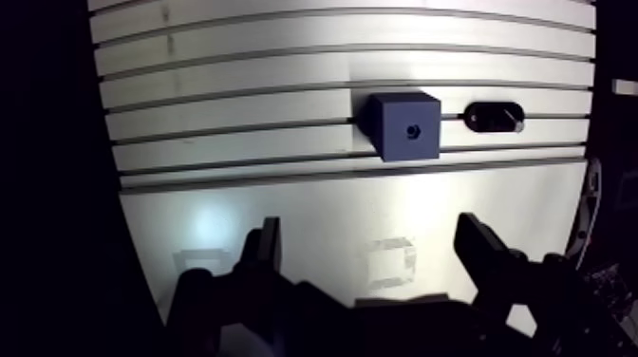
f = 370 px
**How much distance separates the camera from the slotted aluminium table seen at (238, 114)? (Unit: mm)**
485 mm

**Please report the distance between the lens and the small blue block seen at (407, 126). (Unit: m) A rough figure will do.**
0.43 m

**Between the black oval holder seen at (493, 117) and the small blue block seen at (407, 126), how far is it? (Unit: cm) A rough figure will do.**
16 cm

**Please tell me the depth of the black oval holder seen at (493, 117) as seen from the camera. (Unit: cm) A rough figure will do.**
47 cm

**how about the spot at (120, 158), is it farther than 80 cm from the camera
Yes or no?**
No

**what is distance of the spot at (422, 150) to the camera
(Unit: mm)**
436 mm

